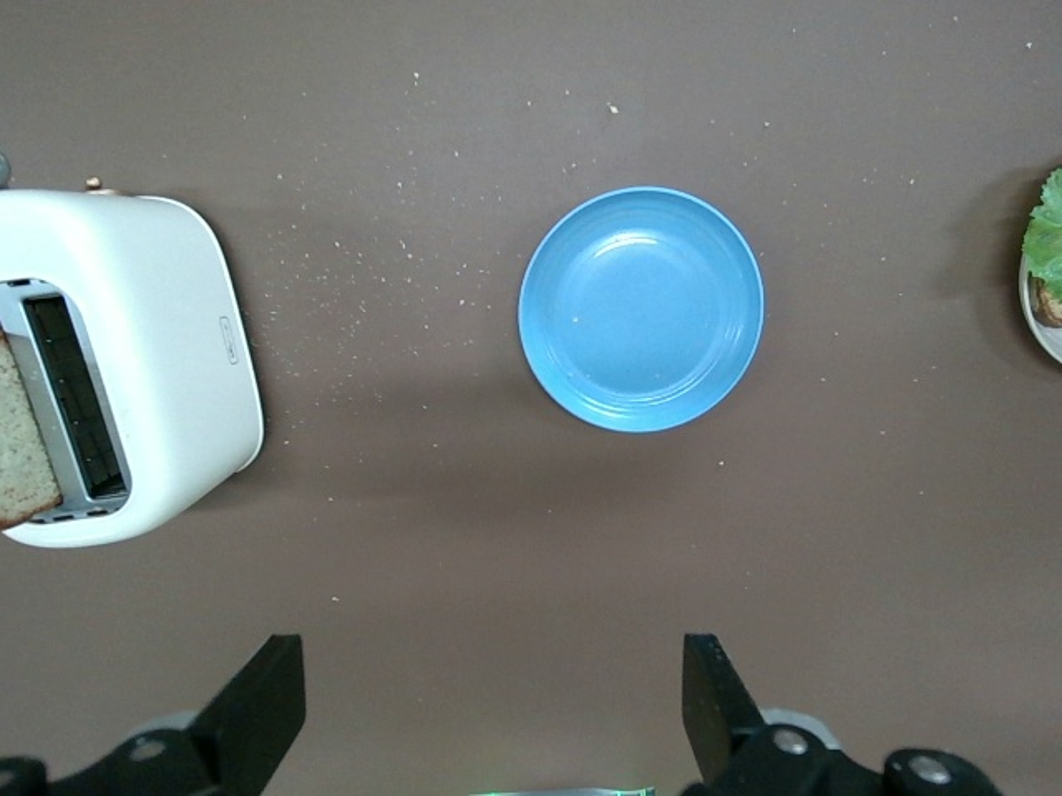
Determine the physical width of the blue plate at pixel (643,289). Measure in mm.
196 mm
